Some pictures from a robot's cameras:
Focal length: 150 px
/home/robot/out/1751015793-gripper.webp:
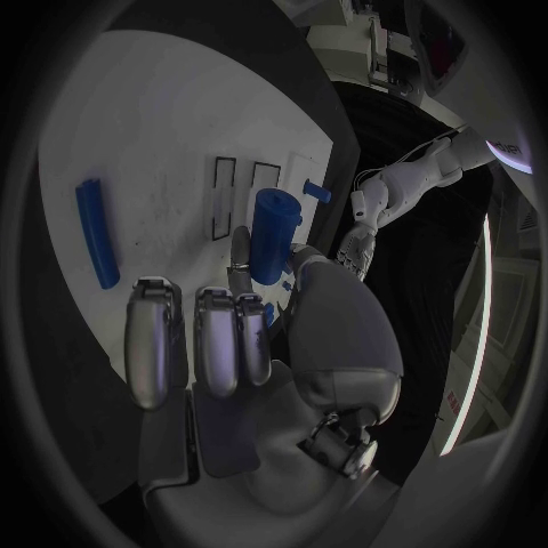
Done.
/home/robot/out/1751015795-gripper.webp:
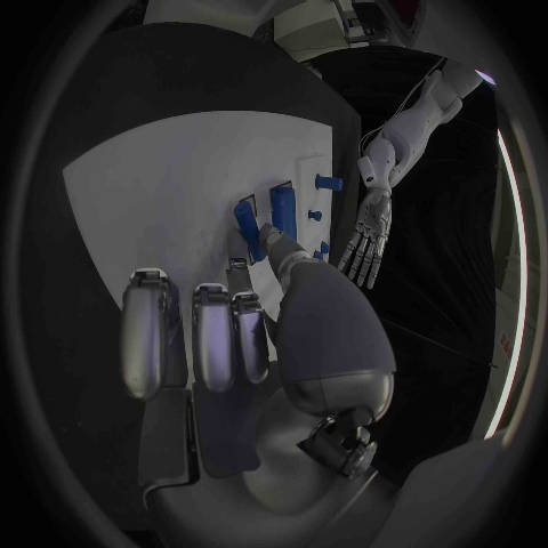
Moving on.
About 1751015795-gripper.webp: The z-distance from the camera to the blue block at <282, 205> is one hundred fifty-two millimetres.
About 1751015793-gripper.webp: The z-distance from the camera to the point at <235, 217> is one hundred thirty-six millimetres.
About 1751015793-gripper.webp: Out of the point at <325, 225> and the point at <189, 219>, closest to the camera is the point at <189, 219>.
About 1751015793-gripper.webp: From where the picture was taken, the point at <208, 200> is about one hundred seventeen millimetres away.
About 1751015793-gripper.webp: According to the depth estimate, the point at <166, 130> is sixty-nine millimetres from the camera.
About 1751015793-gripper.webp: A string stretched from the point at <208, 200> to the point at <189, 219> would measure twenty millimetres.
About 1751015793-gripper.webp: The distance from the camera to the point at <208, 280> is one hundred fifty-nine millimetres.
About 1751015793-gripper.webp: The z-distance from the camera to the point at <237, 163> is one hundred thirteen millimetres.
